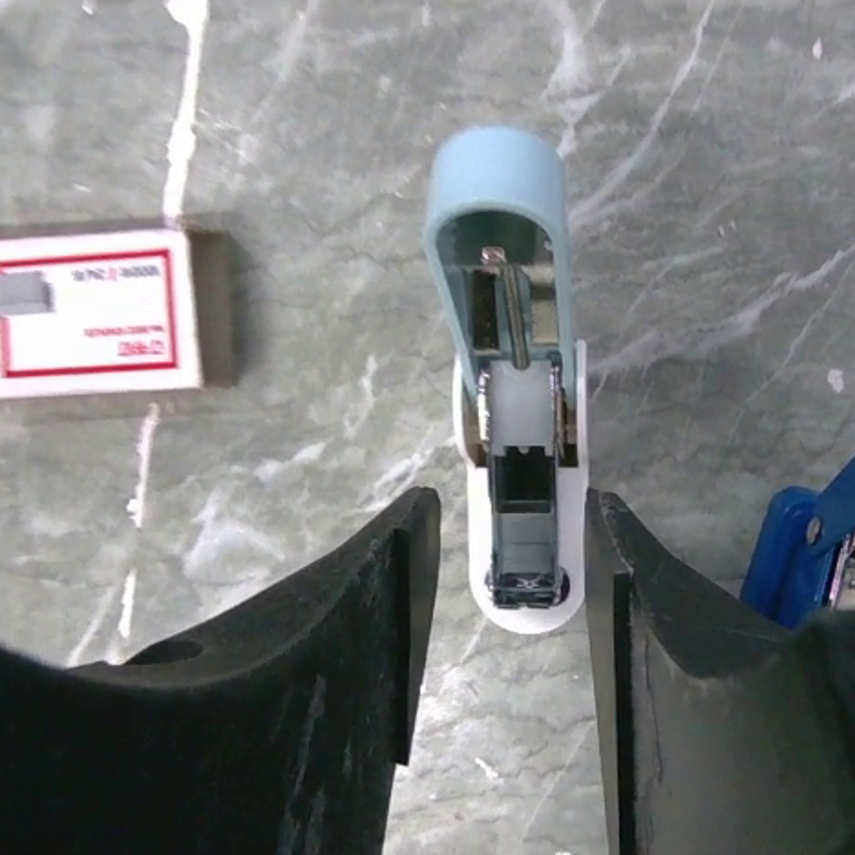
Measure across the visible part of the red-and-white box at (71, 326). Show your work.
True size ≈ 3.6 cm
Edges: (66, 235), (75, 394)
Apparent size = √((75 - 66)² + (394 - 235)²) = 159 px
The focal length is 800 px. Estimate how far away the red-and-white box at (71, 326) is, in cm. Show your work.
Depth = focal length × true size / apparent size = 800 × 3.6 / 159 = 18.1 cm
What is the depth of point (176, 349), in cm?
17.7
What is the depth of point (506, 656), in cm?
18.9
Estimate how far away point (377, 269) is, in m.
0.189
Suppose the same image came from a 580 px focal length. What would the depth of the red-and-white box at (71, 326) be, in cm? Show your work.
Depth = focal length × true size / apparent size = 580 × 3.6 / 159 = 13.1 cm
